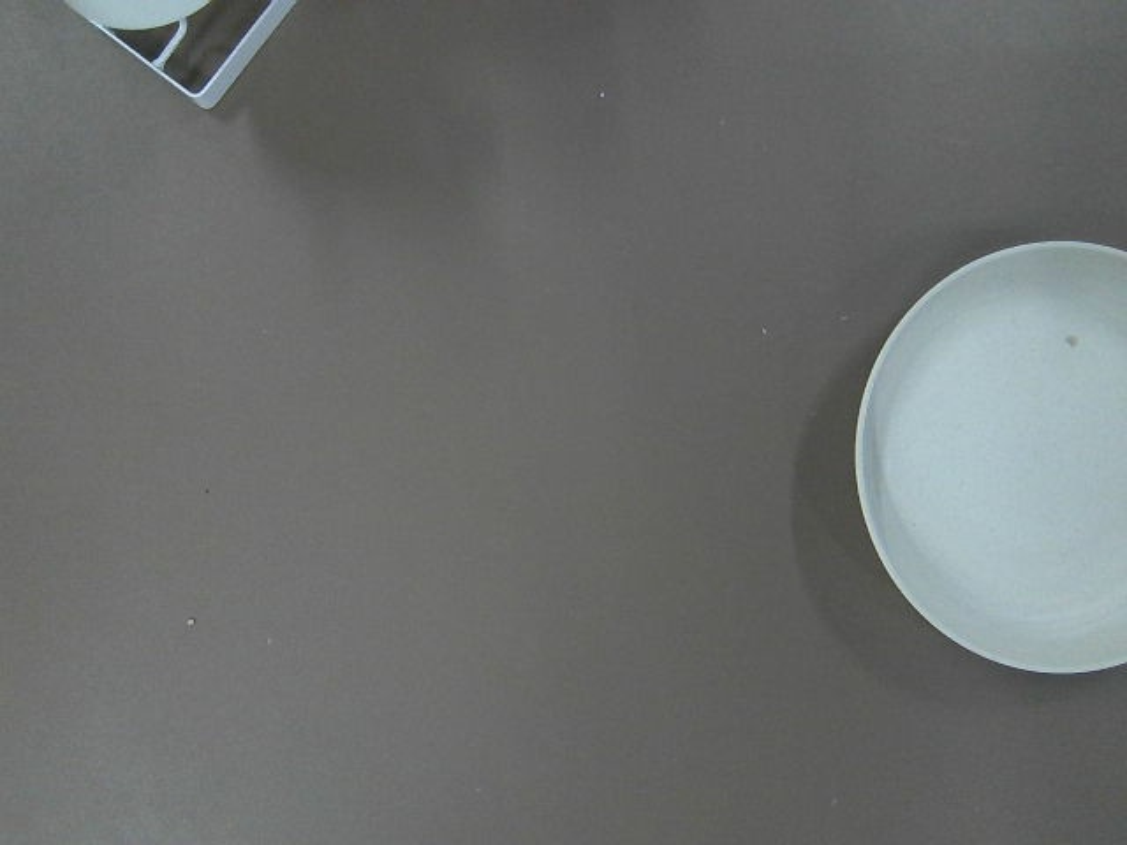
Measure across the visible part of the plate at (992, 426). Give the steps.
Real size ≈ 19.1 cm
Edge pixels: (991, 256), (991, 659)
Size in pixels = 659 - 256 = 403 px
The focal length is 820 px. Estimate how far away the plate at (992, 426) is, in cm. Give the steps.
Distance from the camera = focal length · real size / size in pixels = 820 · 19.1 / 403 = 38.9 cm
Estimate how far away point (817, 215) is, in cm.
39.7
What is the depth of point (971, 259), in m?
0.401
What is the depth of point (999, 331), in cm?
39.8
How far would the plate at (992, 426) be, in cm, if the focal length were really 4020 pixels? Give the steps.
Distance from the camera = focal length · real size / size in pixels = 4020 · 19.1 / 403 = 190.5 cm
